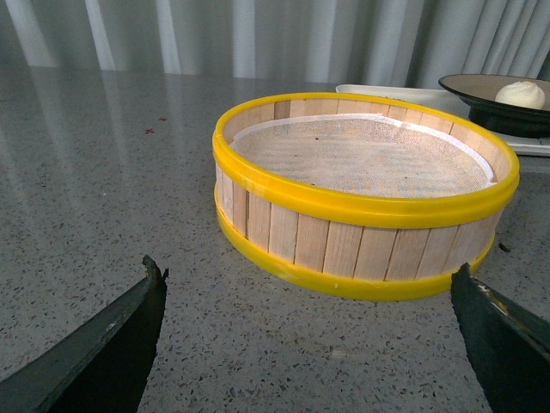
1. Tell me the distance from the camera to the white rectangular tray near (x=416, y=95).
roughly 0.647 m
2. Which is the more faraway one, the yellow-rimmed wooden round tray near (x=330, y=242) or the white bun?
the white bun
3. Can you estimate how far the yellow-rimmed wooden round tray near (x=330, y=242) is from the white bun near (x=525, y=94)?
roughly 0.406 m
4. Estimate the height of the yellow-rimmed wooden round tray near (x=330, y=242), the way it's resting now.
roughly 0.065 m
